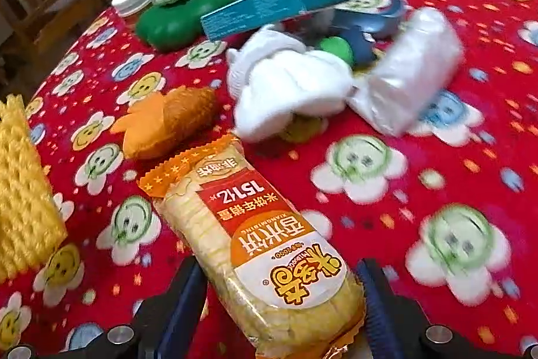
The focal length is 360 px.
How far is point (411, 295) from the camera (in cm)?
11.9
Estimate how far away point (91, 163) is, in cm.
21.4
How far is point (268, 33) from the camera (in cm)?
17.2
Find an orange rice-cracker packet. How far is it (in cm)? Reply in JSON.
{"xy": [283, 284], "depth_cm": 9.7}
